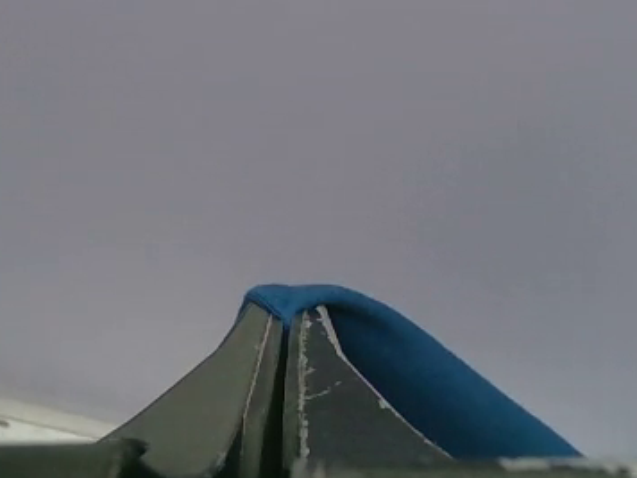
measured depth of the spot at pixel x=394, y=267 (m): 0.682
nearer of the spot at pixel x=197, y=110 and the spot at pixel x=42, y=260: spot at pixel x=197, y=110
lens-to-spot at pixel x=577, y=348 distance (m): 0.746
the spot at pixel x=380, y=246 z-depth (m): 0.668
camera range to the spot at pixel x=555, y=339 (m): 0.737
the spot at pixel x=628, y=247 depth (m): 0.670
